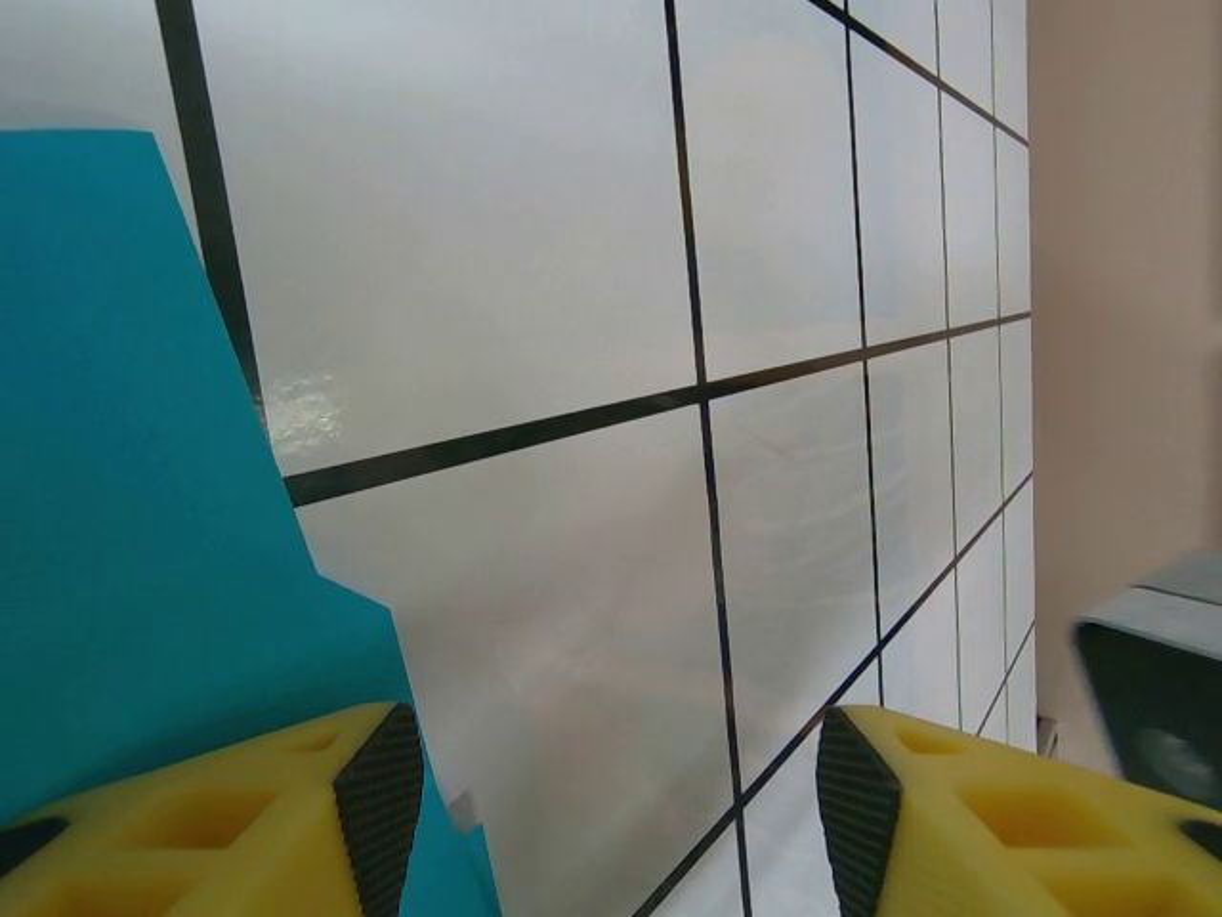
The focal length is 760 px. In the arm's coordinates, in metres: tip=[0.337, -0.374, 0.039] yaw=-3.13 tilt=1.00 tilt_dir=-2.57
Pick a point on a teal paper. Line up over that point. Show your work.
Teal paper: pixel (134, 478)
Spot straight below the gripper: (452, 693)
Gap right in the picture ≈ -0.044 m
Gap up in the picture ≈ 0.033 m
Picture right, in the arm's axes = (cos(yaw), sin(yaw)) = (cos(-3.13), sin(-3.13)) = (-1.000, -0.012)
Picture up, in the arm's axes = (-sin(yaw), cos(yaw)) = (0.012, -1.000)
Move = gap right * picture right + gap up * picture up = -0.044 * (-1.000, -0.012) + 0.033 * (0.012, -1.000) = (0.044, -0.032) m
Goal = tip + move = (0.337, -0.374) + (0.044, -0.032) = (0.381, -0.406) m
Length of the move = sqrt(0.044^2 + (-0.032)^2) = 0.054 m
Lined up already (within 0.02 m)? 0.054 >= 0.02, so no
